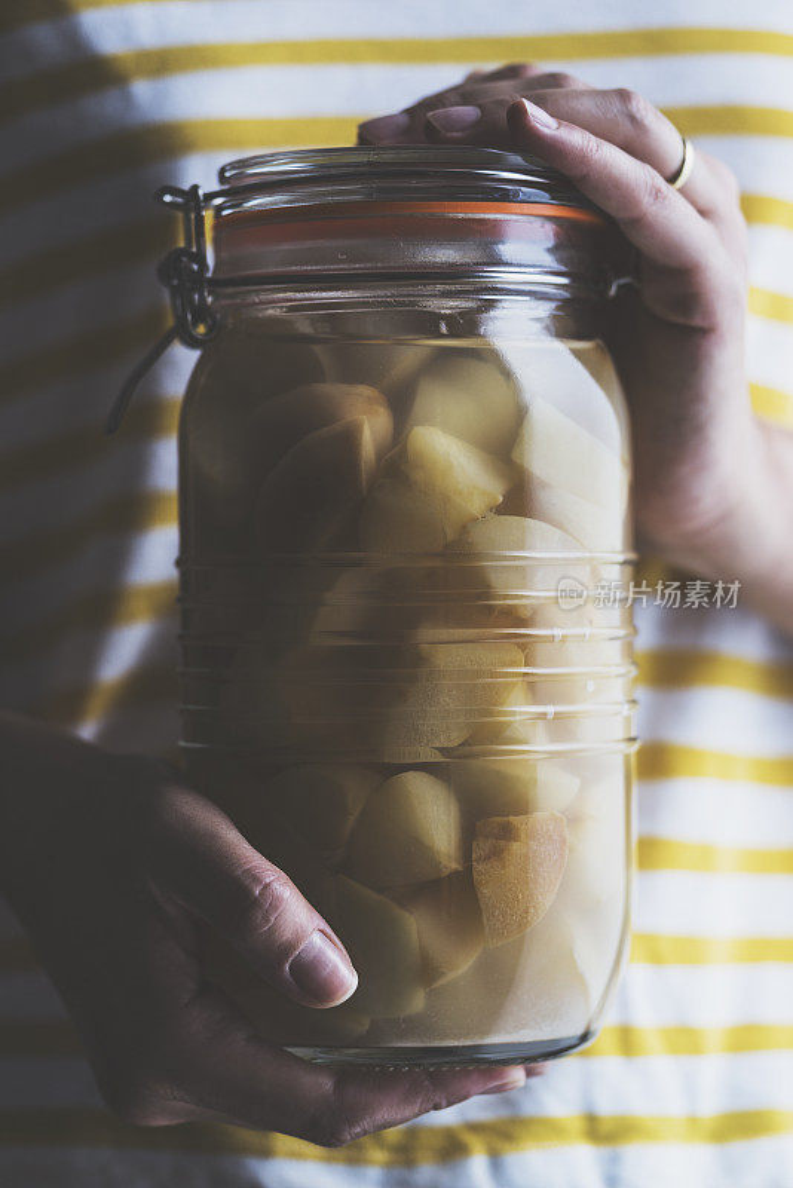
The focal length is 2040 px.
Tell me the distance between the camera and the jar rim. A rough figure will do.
Roughly 49 cm.
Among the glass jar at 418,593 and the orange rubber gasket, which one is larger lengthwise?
The glass jar.
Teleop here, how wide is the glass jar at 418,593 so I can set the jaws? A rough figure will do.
Roughly 11 cm.
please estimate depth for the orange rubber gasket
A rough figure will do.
Roughly 50 cm.
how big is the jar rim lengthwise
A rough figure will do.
Roughly 10 cm.
